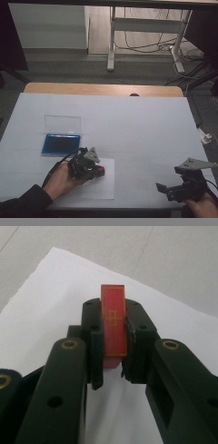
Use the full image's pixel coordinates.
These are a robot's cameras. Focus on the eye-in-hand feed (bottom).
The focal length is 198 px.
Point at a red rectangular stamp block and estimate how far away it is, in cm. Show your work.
Position in the image: (113, 322)
Edges: (112, 285), (115, 365)
Size in the image = √((115 − 112)² + (365 − 285)²) = 80 px
Real size ≈ 4.3 cm
Depth = focal length × real size ÷ size in the image = 198 × 4.3 ÷ 80 = 10.6 cm
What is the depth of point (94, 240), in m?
0.147
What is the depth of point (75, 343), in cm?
8.1
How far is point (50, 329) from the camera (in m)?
0.124
